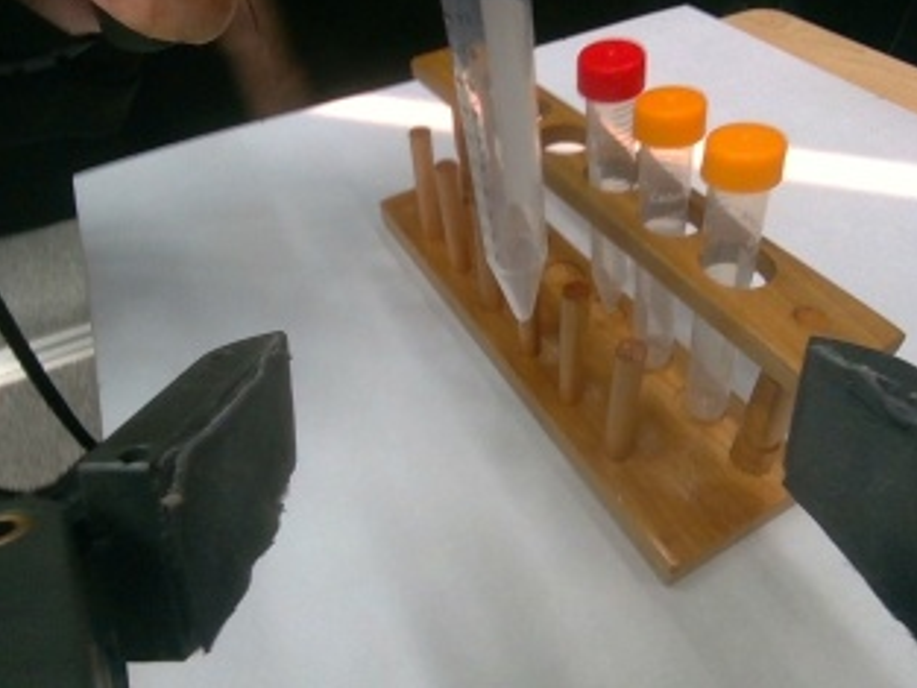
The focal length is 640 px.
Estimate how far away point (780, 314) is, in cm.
17.9
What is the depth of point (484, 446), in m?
0.256
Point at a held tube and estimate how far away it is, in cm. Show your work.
Location: (502, 130)
Opposite edges: (469, 158), (541, 147)
Span in the image = √((541 - 469)² + (158 - 147)²) = 73 px
Actual span ≈ 1.7 cm
Depth = focal length · actual span / span in the image = 640 · 1.7 / 73 = 14.9 cm
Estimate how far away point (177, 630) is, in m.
0.067
